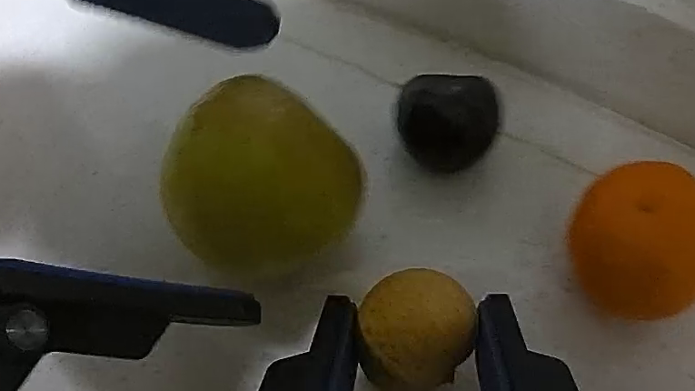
The dark fruit at pixel (445, 115) lies at roughly 14.6 centimeters from the camera.
Along the camera's viewing axis, the large orange is 11.6 centimeters out.
To fit around the dark fruit at pixel (445, 115), the fingers should spread 2.8 centimeters.
